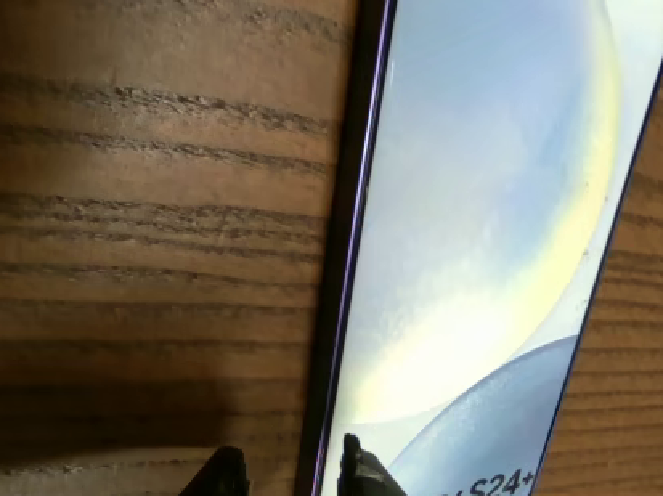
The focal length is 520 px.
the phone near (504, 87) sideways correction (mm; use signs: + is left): -39
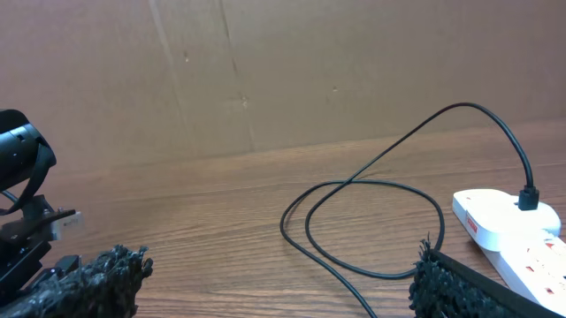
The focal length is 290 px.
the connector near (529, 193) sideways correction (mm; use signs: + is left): -230
